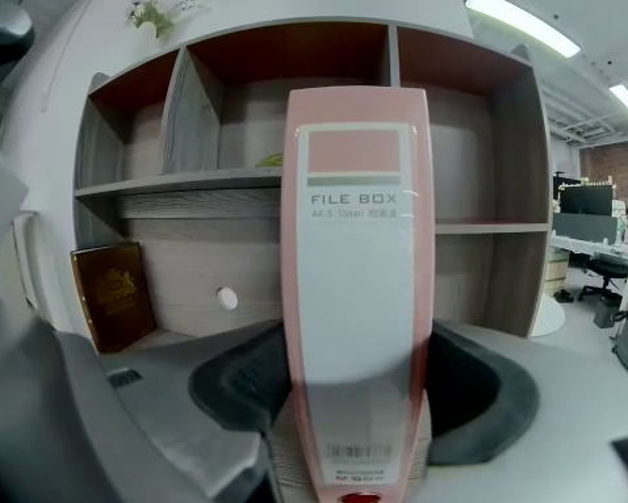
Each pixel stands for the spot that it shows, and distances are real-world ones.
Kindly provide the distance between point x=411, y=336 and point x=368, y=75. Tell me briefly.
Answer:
As the crow flies, point x=411, y=336 to point x=368, y=75 is 401 mm.
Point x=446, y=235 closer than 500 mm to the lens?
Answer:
yes
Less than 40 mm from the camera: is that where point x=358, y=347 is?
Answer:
no
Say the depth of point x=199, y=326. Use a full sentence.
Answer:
In this image, the depth of point x=199, y=326 is roughly 442 mm.
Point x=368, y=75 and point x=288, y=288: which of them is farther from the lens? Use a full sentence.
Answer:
From the camera's viewpoint, the farther of point x=368, y=75 and point x=288, y=288 is point x=368, y=75.
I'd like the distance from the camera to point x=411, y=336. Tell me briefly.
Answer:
Measured from the camera, point x=411, y=336 is 66 mm away.
